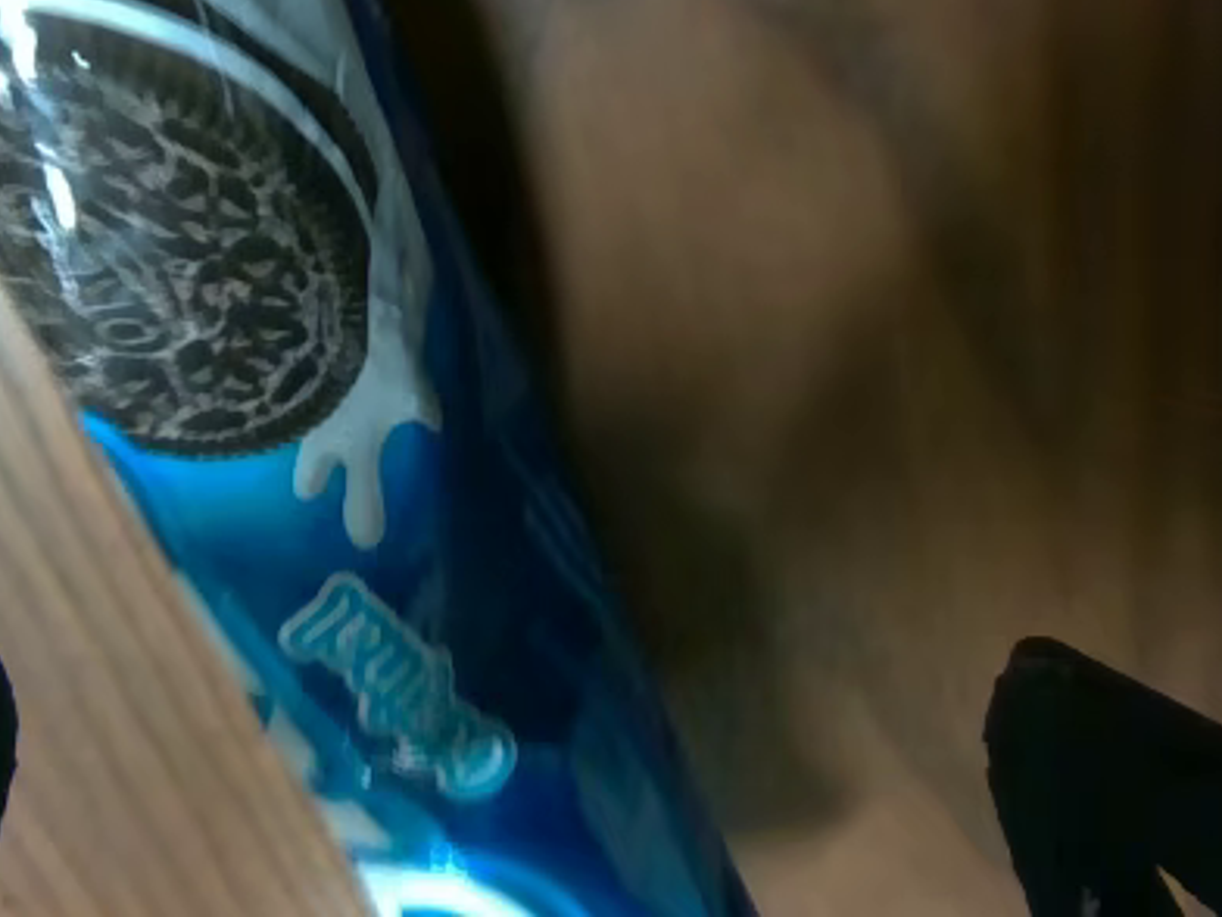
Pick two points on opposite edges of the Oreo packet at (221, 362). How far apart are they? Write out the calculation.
Actual size ≈ 3.9 cm
Edge pixels: (94, 435), (458, 229)
Apparent size = √((458 - 94)² + (435 - 229)²) = 418 px
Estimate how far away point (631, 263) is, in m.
0.13
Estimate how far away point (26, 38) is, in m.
0.07
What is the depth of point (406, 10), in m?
0.12
